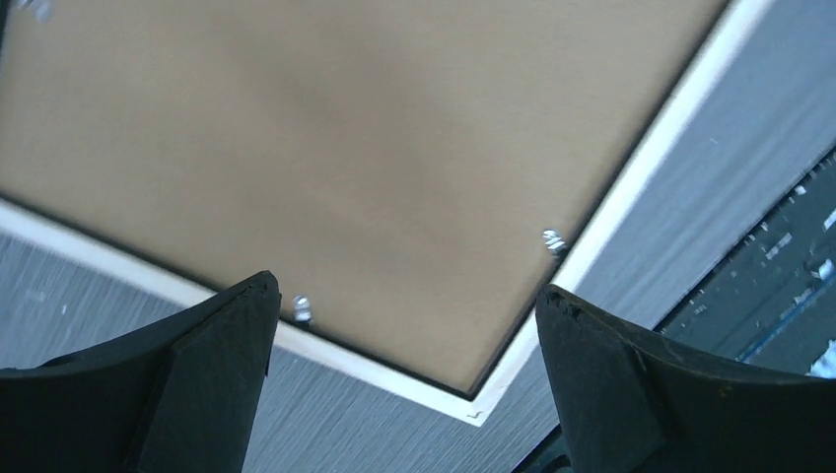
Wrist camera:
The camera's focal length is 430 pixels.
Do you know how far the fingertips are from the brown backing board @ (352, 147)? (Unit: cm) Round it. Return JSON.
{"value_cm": 12}
